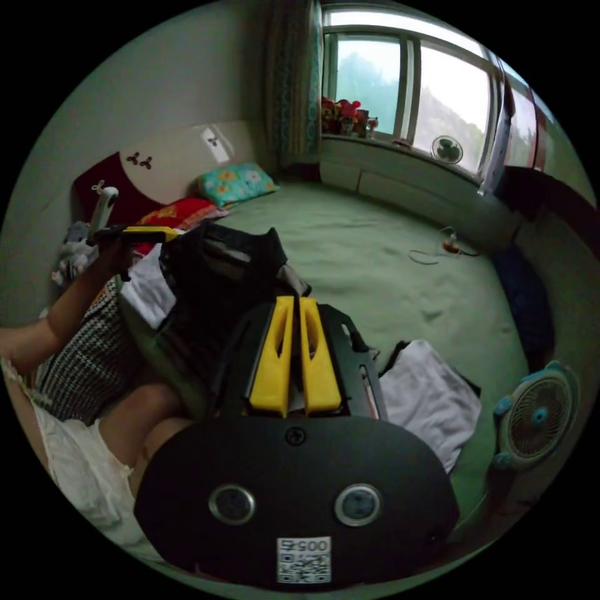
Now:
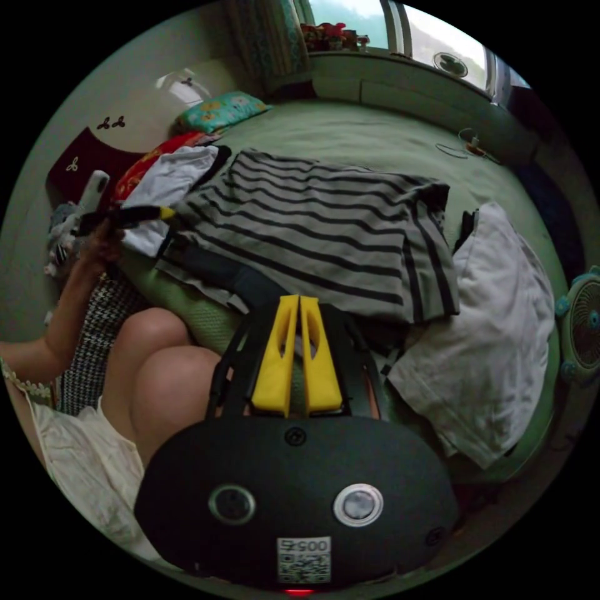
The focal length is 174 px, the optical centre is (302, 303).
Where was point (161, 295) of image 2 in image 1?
[159, 366]
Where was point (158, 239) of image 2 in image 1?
[160, 315]
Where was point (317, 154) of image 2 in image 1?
[296, 271]
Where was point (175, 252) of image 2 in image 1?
[175, 336]
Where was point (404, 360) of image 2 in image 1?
hidden
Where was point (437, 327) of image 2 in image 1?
hidden
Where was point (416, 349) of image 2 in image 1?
hidden
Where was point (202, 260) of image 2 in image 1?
[194, 356]
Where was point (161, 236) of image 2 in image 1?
[163, 313]
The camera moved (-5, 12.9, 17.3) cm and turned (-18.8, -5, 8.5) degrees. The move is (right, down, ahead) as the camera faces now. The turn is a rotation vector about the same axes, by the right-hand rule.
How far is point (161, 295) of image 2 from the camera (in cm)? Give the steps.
In image 1: (159, 366)
Lens distortion: too large to triangulate
Depth ≈ 36.3 cm
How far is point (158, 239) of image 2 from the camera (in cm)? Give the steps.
In image 1: (160, 315)
Lens distortion: too large to triangulate
Depth ≈ 38.8 cm
